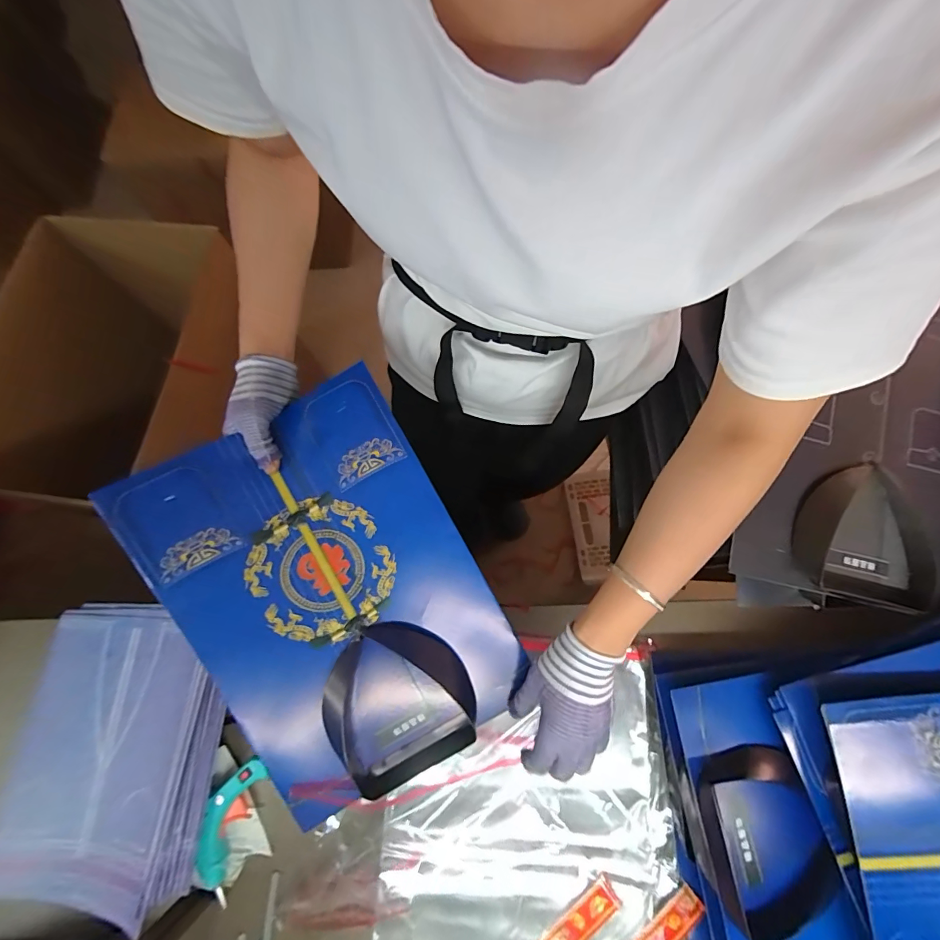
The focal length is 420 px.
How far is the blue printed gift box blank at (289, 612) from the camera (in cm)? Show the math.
Opposite edges: (221, 437), (411, 779)
Actual span ≈ 39.4 cm
Apparent span = √((411 - 221)² + (779 - 437)²) = 391 px
Depth = focal length · actual span / apparent span = 420 · 39.4 / 391 = 42.3 cm
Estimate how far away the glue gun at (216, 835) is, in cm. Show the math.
Opposite edges: (251, 758), (207, 892)
Actual span ≈ 16.0 cm
Apparent span = √((251 - 207)² + (892 - 758)²) = 141 px
Depth = focal length · actual span / apparent span = 420 · 16.0 / 141 = 47.7 cm
